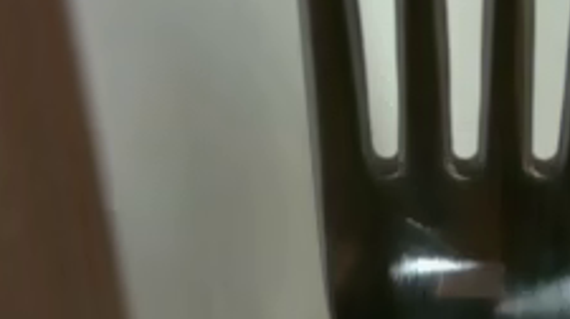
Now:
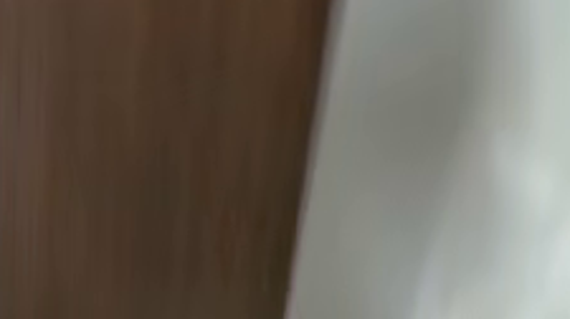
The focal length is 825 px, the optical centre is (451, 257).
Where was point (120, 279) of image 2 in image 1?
[34, 232]
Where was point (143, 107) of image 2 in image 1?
[5, 58]
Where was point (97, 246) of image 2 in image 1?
[7, 206]
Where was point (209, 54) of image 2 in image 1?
out of view
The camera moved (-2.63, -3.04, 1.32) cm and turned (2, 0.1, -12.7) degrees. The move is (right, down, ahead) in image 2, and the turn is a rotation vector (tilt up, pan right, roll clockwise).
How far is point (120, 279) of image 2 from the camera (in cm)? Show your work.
Same point in image 1: (34, 232)
Lens distortion: small
Corrected for the turn = (34, 232) rotated by (-2, -0.1, 12.7) degrees = (46, 169)
Parallax in y = 169 - 279 = -110 px
Pixels from centre = 169 - 257 = -88 px
Depth = (focal length × move down - pixels from centre × move ahead) / parallax = (825 × (-3.04) - (-88) × 1.32) / (-110) = (-2508 - (-116.16)) / (-110) = -2391.84 / (-110) = 21.7 cm
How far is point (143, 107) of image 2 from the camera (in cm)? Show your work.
Same point in image 1: (5, 58)
Lens distortion: small
Corrected for the turn = (5, 58) rotated by (-2, -0.1, 12.7) degrees = (59, -4)
Parallax in y = -4 - 107 = -111 px
Pixels from centre = -4 - 257 = -261 px
Depth = (focal length × move down - pixels from centre × move ahead) / parallax = (825 × (-3.04) - (-261) × 1.32) / (-111) = (-2508 - (-344.52)) / (-111) = -2163.48 / (-111) = 19.5 cm
